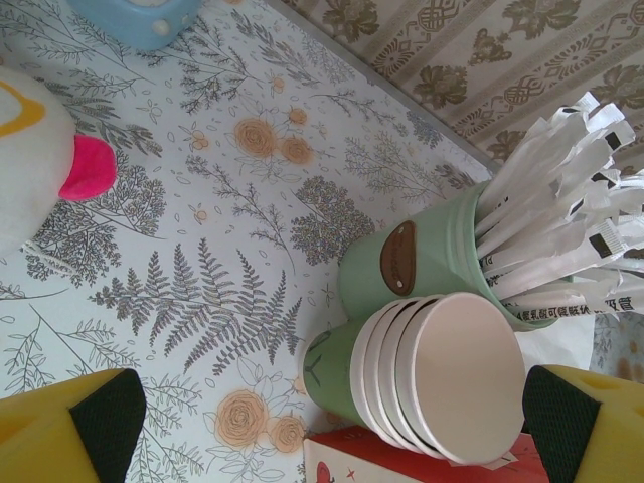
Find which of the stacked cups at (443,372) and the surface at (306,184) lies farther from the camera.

The surface at (306,184).

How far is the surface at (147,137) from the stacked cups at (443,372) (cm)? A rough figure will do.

28 cm.

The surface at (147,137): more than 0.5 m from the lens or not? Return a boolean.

False

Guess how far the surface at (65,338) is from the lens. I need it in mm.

252 mm.

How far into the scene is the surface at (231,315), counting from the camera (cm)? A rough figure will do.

31 cm.

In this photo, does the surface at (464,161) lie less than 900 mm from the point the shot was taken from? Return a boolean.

True

